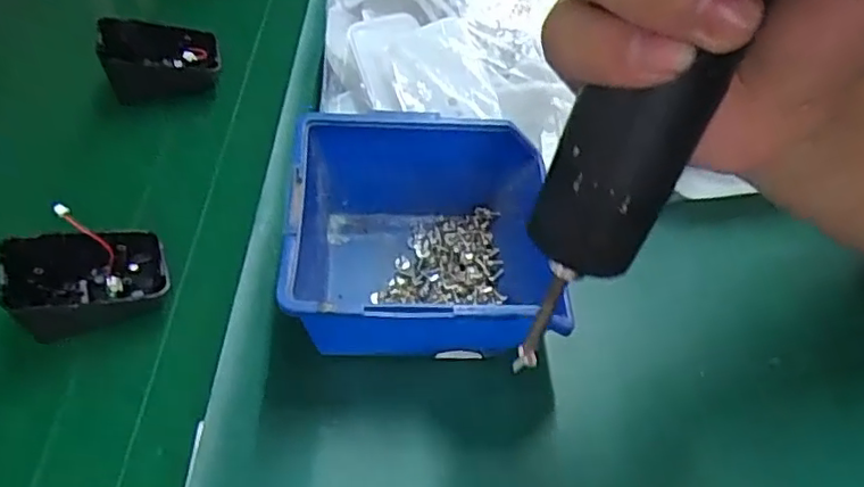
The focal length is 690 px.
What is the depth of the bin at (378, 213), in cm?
32.4
